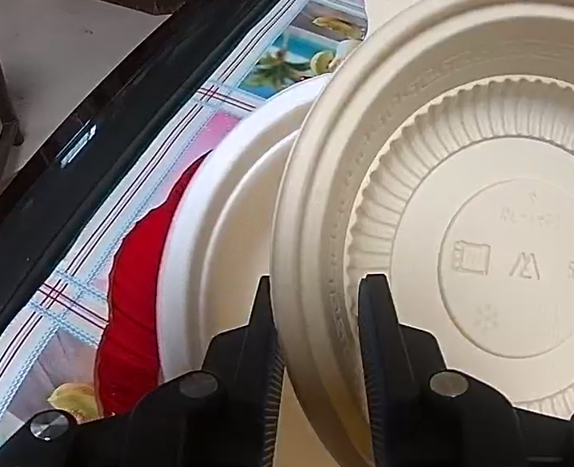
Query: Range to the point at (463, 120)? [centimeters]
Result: It's about 13.5cm away.
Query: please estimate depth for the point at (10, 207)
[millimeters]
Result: Somewhere near 229mm.
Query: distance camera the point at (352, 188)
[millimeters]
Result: 121mm, roughly.
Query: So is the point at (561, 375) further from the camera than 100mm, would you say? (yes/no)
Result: Yes
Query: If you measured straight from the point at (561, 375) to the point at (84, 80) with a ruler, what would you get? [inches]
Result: That's roughly 56.9in.
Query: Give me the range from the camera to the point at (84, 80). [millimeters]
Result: It's roughly 1312mm from the lens.
